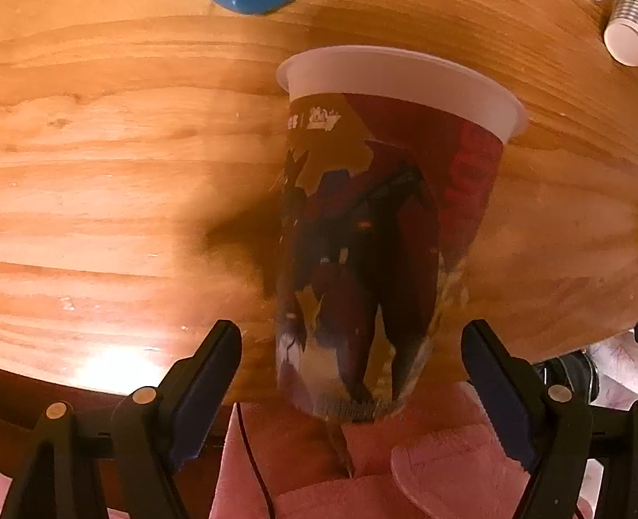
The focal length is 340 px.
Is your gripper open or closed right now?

It's open.

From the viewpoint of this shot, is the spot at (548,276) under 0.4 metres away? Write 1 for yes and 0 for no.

1

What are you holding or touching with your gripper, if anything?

My gripper doesn't appear to be holding or touching anything.

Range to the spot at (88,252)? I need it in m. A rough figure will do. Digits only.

0.13

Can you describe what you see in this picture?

A large, mostly red printed cup with a white rim is on a shiny wooden table, with pink fabric near the table's edge and two black gripper fingers in the foreground.

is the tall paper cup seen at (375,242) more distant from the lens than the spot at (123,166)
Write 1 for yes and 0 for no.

0

